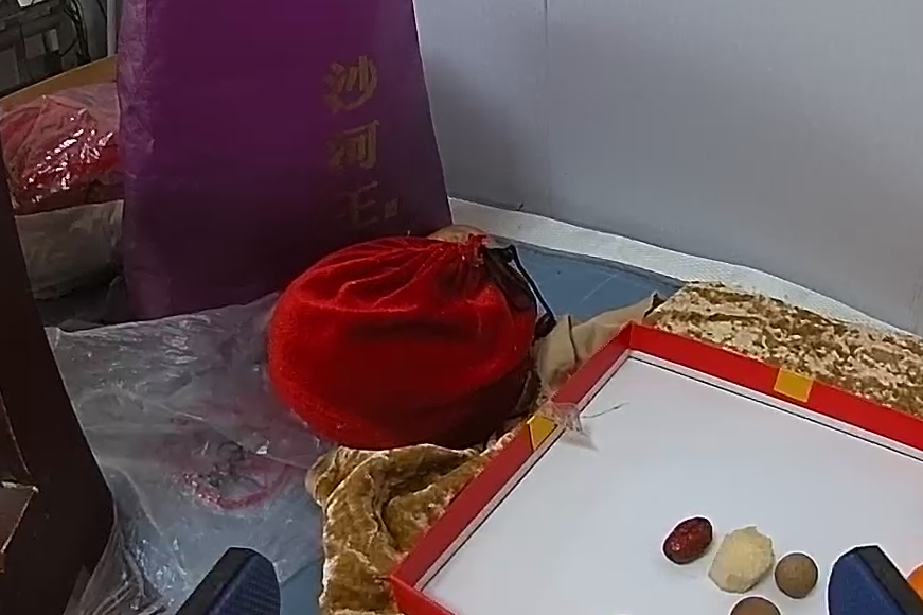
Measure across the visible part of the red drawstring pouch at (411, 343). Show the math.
Actual size ≈ 16.6 cm
Edge pixels: (268, 343), (532, 343)
Size in the image = 532 - 268 = 264 px
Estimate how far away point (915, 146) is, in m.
0.438
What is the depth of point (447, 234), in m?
0.535
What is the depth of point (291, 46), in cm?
35.9
